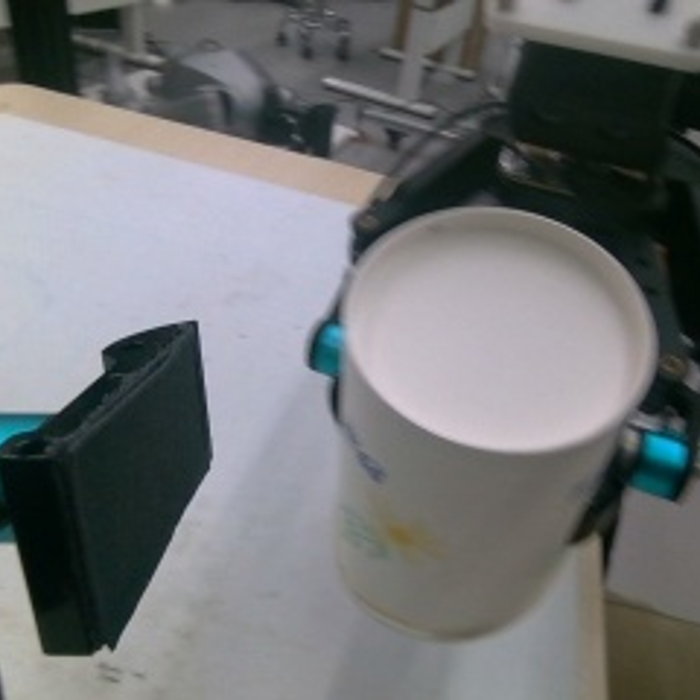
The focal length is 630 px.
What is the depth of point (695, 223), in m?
0.18
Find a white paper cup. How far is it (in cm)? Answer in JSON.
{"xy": [500, 354], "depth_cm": 11.4}
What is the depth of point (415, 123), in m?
2.39
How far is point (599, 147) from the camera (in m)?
0.17
